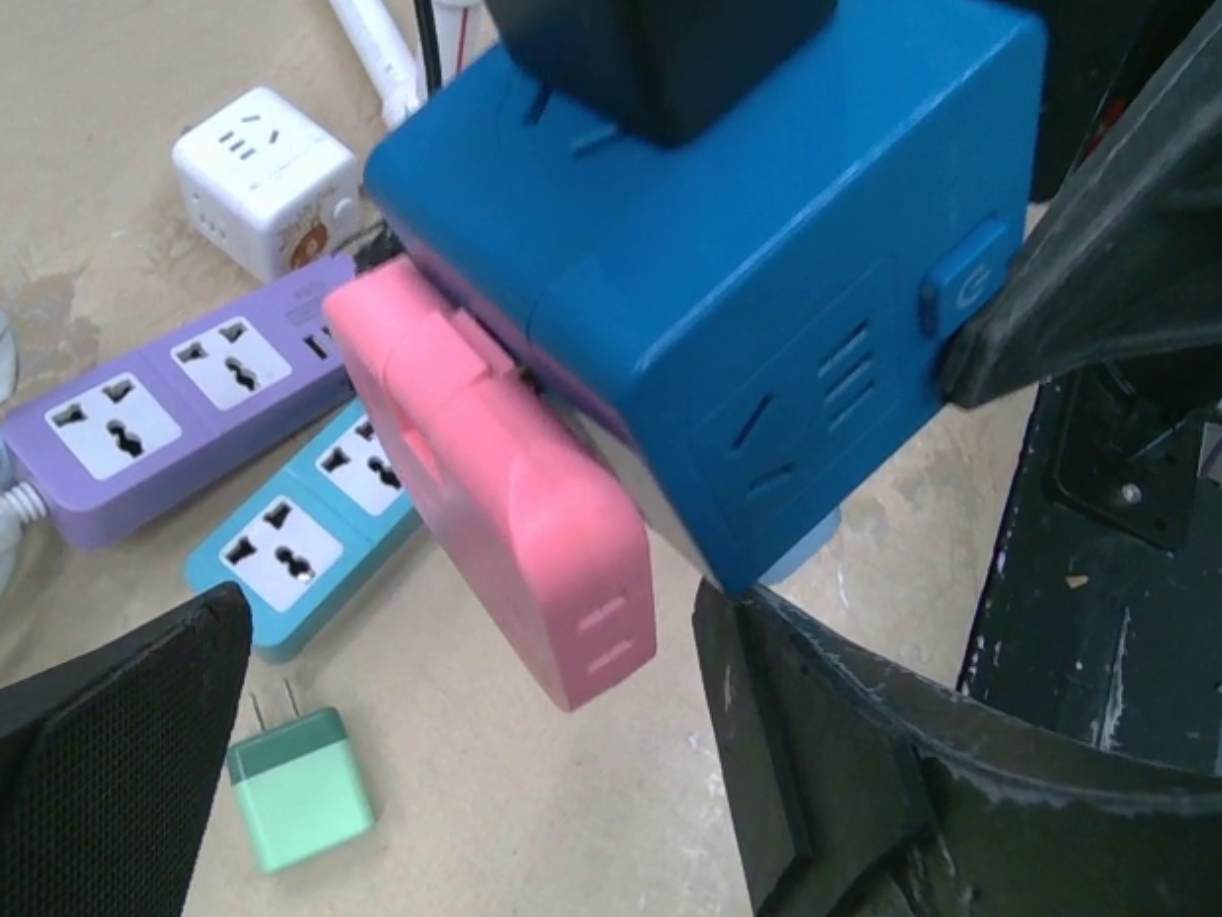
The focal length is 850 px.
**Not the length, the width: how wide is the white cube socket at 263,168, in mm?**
Approx. 74 millimetres

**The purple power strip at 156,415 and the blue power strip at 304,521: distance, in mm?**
Approx. 65 millimetres

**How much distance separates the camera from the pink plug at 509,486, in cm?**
Approx. 9.7 centimetres

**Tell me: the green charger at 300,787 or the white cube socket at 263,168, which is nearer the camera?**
The green charger

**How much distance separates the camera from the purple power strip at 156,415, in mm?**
Approx. 304 millimetres

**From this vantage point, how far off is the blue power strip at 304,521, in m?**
Approx. 0.321 metres

